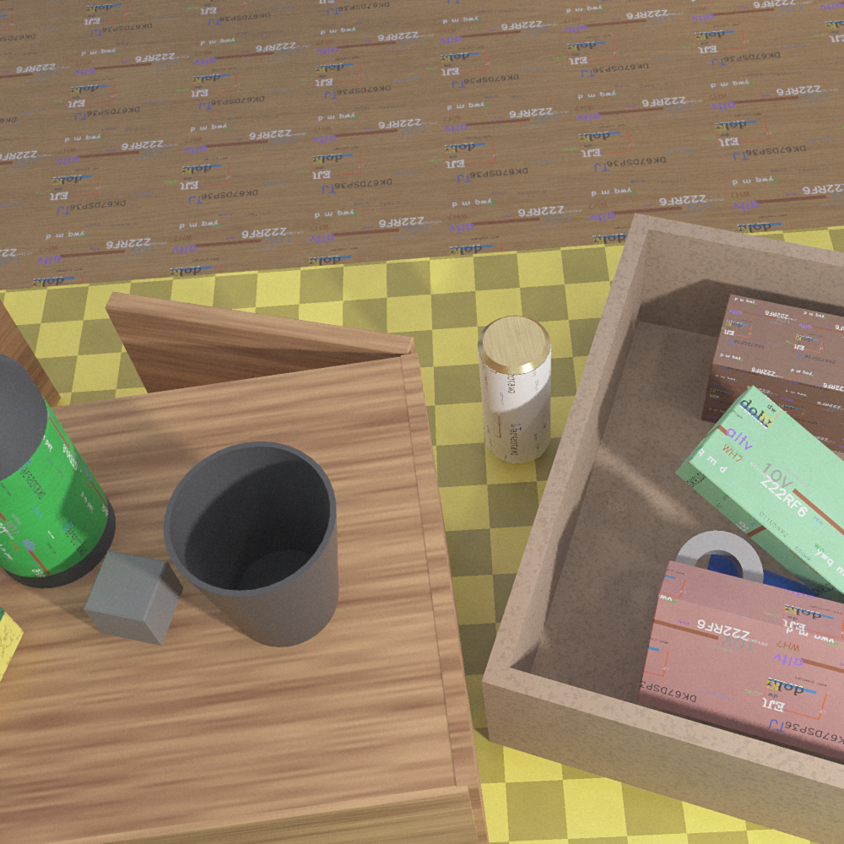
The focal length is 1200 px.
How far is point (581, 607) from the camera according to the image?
2.915ft

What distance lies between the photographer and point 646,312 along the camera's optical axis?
3.321 feet

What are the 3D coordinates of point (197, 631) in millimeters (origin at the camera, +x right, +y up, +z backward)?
(-123, -115, -653)

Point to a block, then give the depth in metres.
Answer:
(133, 597), 0.628 metres

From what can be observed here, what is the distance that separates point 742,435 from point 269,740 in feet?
1.24

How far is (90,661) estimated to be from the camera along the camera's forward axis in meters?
0.65

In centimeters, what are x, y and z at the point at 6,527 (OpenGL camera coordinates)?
(-21.3, -5.4, -61.4)

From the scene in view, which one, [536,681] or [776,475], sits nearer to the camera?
[536,681]

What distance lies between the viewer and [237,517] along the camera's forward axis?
0.64 m

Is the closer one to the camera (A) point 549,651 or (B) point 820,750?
(B) point 820,750

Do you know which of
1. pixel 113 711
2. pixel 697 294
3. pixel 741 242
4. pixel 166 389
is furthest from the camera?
pixel 697 294

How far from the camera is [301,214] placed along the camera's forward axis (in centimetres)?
204.5

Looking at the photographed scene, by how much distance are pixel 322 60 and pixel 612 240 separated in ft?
2.29

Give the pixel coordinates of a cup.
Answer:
[259, 539]

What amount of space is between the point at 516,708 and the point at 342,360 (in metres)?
0.25

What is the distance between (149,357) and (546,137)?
140.7cm

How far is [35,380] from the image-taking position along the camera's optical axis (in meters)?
0.99

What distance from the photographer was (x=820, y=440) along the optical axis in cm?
93.3

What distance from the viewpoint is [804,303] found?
0.94m
